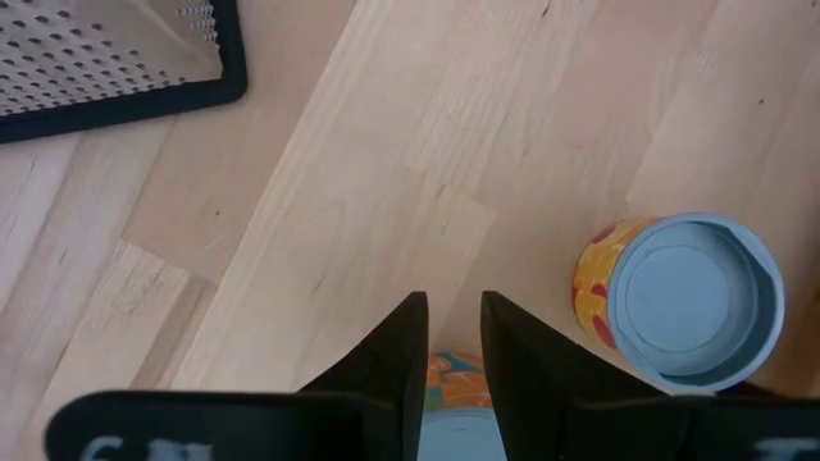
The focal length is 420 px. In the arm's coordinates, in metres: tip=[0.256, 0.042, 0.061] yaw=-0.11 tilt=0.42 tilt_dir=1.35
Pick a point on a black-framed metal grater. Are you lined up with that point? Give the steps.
Black-framed metal grater: at (115, 51)
Spot straight below the gripper: (429, 289)
Error right in the picture ~ -0.105 m
Error up in the picture ~ 0.080 m
Picture right, in the arm's axes = (cos(yaw), sin(yaw)) = (cos(-0.11), sin(-0.11)) = (0.994, -0.110)
Picture up, in the arm's axes = (-sin(yaw), cos(yaw)) = (0.110, 0.994)
Move = error right * picture right + error up * picture up = -0.105 * (0.994, -0.110) + 0.080 * (0.110, 0.994) = (-0.096, 0.091) m
Goal = tip + move = (0.256, 0.042) + (-0.096, 0.091) = (0.160, 0.133) m
Length of the move = sqrt((-0.096)**2 + 0.091**2) = 0.132 m
Lined up (within 0.02 m)? 0.132 >= 0.02, so no
